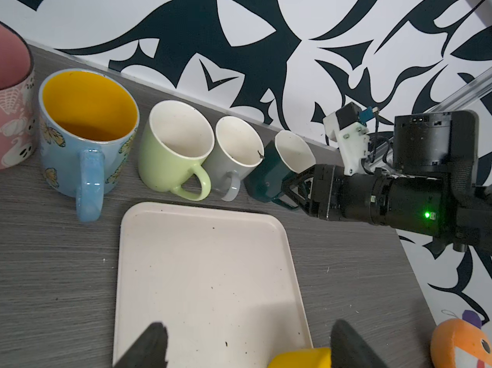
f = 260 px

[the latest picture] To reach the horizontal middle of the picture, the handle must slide right.
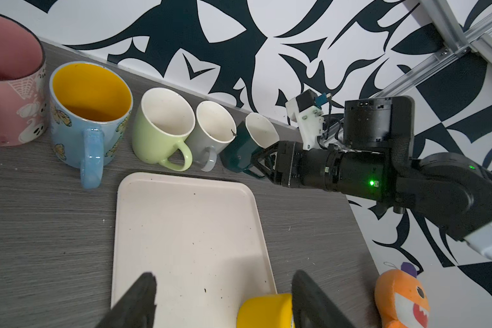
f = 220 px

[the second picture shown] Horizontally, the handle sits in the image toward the left.
